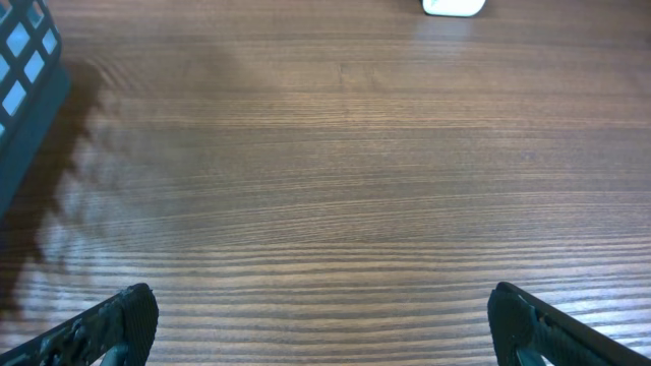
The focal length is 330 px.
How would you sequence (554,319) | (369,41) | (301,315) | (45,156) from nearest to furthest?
(554,319)
(301,315)
(45,156)
(369,41)

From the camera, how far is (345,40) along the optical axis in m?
0.405

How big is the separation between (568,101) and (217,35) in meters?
0.416

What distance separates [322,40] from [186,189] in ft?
0.818

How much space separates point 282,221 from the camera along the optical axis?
25.7 cm

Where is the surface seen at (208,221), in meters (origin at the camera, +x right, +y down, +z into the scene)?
(-0.090, 0.029, 0.252)

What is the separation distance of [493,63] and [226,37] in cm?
32.7

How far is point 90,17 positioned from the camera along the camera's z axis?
384 millimetres

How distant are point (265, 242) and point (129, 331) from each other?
164mm

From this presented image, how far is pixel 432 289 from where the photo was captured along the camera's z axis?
238 mm

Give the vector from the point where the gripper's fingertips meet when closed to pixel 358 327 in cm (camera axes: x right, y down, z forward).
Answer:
(2.2, 6.2, 12.3)

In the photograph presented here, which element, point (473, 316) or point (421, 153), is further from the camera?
point (421, 153)

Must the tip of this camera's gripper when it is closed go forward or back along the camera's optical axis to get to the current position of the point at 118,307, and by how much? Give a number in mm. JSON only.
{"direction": "back", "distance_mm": 17}

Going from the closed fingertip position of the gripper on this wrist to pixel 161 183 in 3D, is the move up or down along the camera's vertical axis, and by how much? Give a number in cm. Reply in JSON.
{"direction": "up", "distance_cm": 3.4}

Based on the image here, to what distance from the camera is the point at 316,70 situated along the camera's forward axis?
0.366m

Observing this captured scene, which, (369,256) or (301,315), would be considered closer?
(301,315)

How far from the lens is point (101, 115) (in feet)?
0.987

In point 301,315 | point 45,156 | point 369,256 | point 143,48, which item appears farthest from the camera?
point 143,48

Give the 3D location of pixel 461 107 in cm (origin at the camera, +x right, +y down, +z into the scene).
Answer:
(14.5, -8.2, 35.4)

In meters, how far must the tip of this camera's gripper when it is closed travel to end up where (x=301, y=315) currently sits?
0.136

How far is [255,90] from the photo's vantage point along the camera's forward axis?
13.29 inches

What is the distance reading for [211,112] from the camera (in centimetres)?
31.5

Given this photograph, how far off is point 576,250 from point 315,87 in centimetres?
27.8

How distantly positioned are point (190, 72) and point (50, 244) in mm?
203

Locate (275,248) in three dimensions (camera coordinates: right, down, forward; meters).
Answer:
(-0.038, 0.048, 0.244)

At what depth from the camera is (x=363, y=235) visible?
10.13 inches

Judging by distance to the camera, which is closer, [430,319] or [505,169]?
[430,319]
